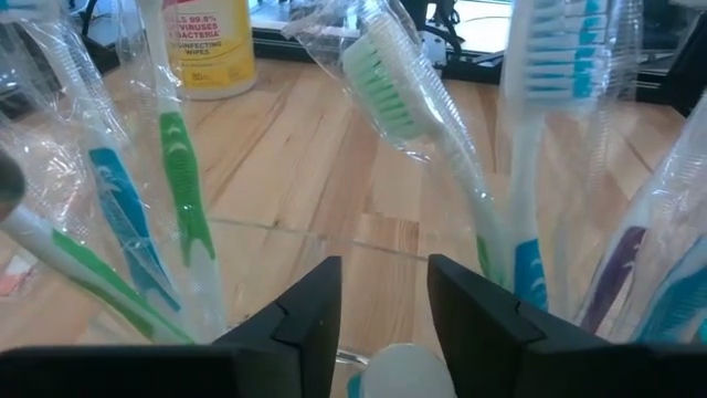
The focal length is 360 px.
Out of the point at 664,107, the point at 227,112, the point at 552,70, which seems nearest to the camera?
the point at 552,70

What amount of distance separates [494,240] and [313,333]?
64 millimetres

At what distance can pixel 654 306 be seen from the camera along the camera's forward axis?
10.4cm

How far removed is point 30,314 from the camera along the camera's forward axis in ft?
0.648

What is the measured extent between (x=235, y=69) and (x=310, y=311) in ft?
1.293

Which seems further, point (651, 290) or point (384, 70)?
point (651, 290)

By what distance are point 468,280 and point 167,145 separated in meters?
0.111

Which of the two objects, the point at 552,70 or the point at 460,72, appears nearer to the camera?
the point at 552,70

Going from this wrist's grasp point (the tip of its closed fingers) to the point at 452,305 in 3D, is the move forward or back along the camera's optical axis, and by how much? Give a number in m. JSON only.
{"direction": "back", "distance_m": 0.024}

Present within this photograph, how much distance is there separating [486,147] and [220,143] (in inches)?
10.35

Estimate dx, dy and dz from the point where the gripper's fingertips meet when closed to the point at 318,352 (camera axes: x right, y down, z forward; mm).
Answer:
(-17, 10, -39)

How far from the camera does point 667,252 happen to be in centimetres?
10.9

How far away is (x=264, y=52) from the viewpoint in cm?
51.7

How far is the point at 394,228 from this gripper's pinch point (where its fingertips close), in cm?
15.7

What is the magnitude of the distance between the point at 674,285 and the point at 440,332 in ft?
0.224

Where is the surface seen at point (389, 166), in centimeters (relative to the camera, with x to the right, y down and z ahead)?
(3.1, -3.3, 32.6)

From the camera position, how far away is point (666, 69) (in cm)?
46.5

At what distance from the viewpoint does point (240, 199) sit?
0.925 ft

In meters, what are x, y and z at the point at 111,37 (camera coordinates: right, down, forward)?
(-0.329, -0.222, 0.475)

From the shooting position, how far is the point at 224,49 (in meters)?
0.380

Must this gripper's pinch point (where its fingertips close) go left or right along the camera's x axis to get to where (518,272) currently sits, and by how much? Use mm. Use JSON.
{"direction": "right", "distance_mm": 37}

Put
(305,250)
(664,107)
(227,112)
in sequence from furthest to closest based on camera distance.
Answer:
(664,107) → (227,112) → (305,250)

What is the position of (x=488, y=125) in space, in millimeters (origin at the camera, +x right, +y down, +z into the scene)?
(149, -86, 399)

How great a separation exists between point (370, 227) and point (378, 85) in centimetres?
18.4

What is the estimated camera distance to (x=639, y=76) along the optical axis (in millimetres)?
481

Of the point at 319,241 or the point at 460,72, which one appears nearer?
the point at 319,241

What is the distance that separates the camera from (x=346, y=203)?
284 millimetres
